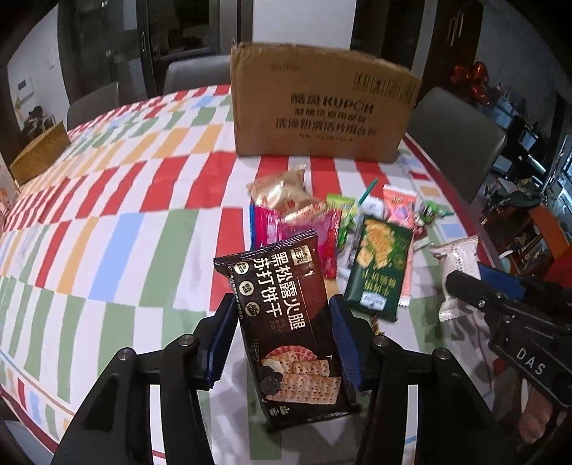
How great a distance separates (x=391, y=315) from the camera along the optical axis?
0.151m

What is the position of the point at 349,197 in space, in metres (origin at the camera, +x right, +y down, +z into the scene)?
(0.072, -0.049, 0.227)

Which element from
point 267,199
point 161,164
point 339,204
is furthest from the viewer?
point 161,164

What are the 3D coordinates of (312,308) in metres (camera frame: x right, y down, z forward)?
(0.015, 0.034, 0.111)

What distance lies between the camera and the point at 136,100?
114.9 cm

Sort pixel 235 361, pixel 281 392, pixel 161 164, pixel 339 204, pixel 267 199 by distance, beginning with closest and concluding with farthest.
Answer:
pixel 281 392
pixel 235 361
pixel 267 199
pixel 339 204
pixel 161 164

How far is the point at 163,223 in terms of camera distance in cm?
20.7

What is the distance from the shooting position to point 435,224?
0.748ft

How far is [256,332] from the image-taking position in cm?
10.7

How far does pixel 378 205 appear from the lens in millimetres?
216

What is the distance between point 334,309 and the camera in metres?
0.103

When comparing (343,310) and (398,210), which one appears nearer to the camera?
(343,310)

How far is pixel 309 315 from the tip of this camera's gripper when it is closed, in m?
0.025

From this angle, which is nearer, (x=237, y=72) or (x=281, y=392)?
(x=281, y=392)

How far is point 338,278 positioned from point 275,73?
21.8cm

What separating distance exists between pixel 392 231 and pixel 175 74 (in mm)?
870

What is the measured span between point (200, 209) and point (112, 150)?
31.3cm

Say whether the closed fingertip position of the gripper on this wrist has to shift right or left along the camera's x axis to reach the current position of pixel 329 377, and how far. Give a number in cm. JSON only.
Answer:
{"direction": "right", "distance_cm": 2.3}

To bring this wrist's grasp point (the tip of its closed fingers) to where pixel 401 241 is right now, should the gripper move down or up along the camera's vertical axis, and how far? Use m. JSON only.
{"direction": "up", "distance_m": 0.036}

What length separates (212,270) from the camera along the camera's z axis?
0.180 m

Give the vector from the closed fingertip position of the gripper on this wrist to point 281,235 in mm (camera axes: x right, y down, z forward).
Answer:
(-1, -41, 35)

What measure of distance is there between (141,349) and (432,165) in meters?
0.485

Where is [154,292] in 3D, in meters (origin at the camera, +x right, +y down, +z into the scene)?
(-0.111, 0.042, 0.163)

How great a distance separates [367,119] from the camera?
0.759 ft

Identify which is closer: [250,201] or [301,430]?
[301,430]

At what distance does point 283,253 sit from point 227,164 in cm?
20.0

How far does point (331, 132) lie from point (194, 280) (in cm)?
23.4
